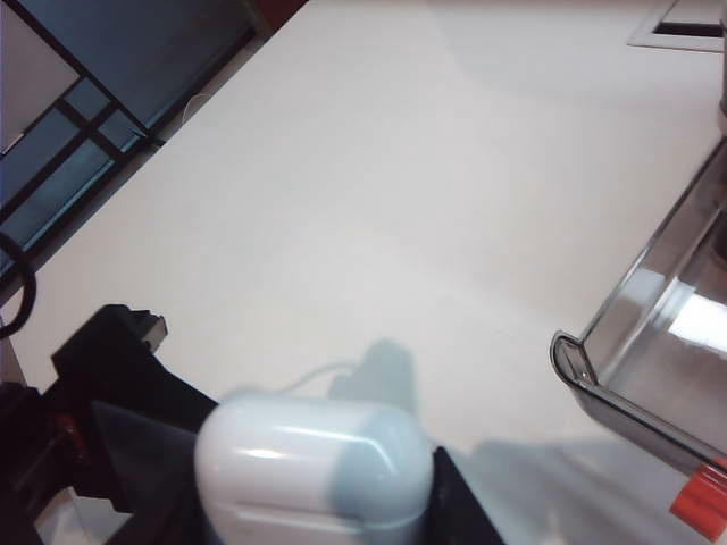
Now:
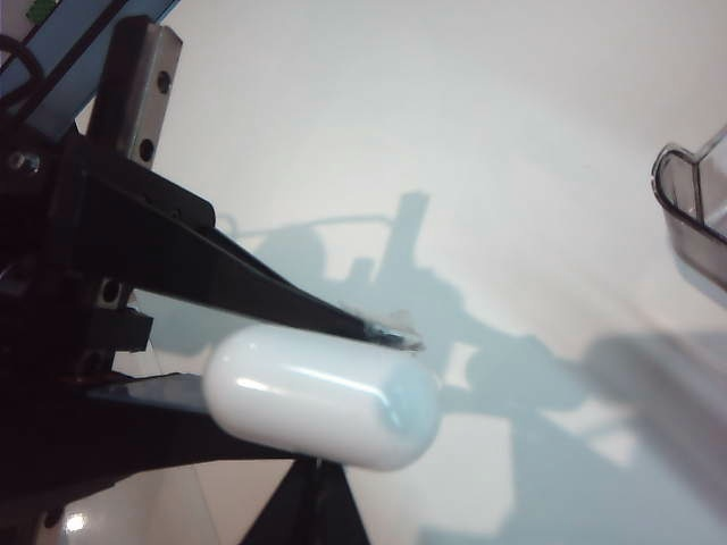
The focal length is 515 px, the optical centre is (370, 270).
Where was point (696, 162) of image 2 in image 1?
[581, 344]
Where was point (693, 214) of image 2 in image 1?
[587, 380]
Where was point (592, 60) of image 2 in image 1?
[487, 242]
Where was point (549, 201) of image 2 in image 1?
[473, 362]
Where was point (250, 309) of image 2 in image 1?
moved
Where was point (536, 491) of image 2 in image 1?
out of view
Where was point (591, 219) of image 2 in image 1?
[510, 376]
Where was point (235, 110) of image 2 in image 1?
[174, 291]
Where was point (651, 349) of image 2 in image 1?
[581, 491]
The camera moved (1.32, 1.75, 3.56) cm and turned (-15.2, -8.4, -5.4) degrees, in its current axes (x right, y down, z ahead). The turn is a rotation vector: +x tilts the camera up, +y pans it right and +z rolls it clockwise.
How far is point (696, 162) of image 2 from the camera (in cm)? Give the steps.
In image 1: (581, 344)
Lens distortion: small
Without the rotation = (581, 344) rotated by (15.2, 8.4, 5.4) degrees = (671, 232)
Shift in y = 232 − 162 = 70 px
Pixels from centre = 232 − 270 = -38 px
Depth = (focal length × move down − pixels from centre × move ahead) / shift = (515 × 1.75 − (-38) × 3.56) / 70 = (901.25 − (-135.28)) / 70 = 1036.53 / 70 = 14.8 cm
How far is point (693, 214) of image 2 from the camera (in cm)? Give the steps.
In image 1: (587, 380)
Lens distortion: small
Without the rotation = (587, 380) rotated by (15.2, 8.4, 5.4) degrees = (669, 269)
Shift in y = 269 − 214 = 55 px
Pixels from centre = 269 − 270 = -1 px
Depth = (focal length × move down − pixels from centre × move ahead) / shift = (515 × 1.75 − (-1) × 3.56) / 55 = (901.25 − (-3.56)) / 55 = 904.81 / 55 = 16.5 cm
